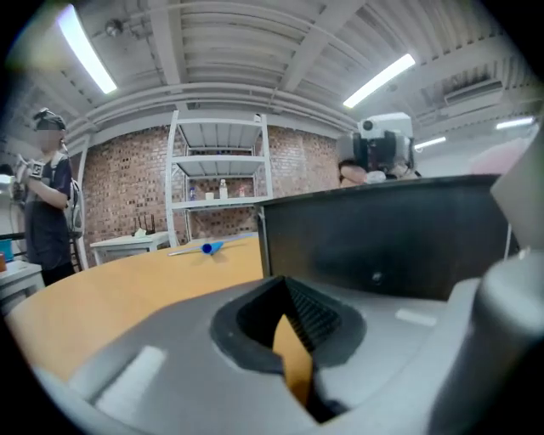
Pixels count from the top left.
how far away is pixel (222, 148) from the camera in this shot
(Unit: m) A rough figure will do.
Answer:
1.6 m
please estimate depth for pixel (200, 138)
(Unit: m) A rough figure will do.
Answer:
1.3 m
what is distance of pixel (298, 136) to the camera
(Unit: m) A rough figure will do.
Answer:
2.1 m
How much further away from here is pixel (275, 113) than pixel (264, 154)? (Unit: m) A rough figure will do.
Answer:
0.6 m
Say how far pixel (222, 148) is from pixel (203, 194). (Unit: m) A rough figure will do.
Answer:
0.7 m
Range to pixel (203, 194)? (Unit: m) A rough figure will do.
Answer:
1.5 m
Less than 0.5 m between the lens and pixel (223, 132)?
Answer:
no
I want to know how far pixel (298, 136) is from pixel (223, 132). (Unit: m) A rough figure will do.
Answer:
1.4 m
